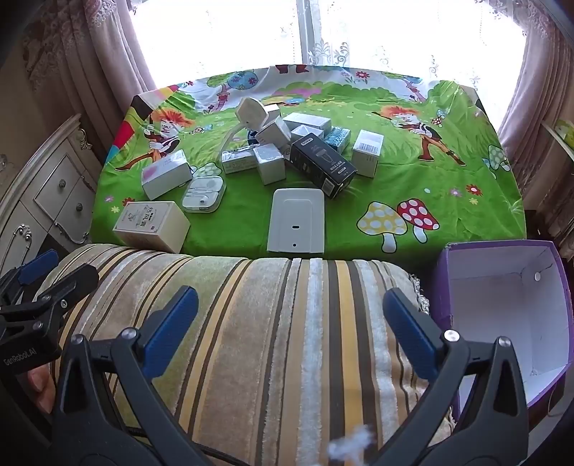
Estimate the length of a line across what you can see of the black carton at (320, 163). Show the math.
Physical span: about 5.2 cm
Edge pixels: (307, 178), (334, 149)
Apparent span = sqrt((334 - 307)^2 + (178 - 149)^2) = 40 px
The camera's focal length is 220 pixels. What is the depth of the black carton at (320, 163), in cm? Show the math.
Distance from the camera = focal length * physical span / apparent span = 220 * 5.2 / 40 = 28.6 cm
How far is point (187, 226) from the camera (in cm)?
27.4
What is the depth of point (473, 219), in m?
0.24
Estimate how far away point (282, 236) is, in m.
0.24
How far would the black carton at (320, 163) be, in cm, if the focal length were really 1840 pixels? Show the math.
Distance from the camera = focal length * physical span / apparent span = 1840 * 5.2 / 40 = 239.2 cm
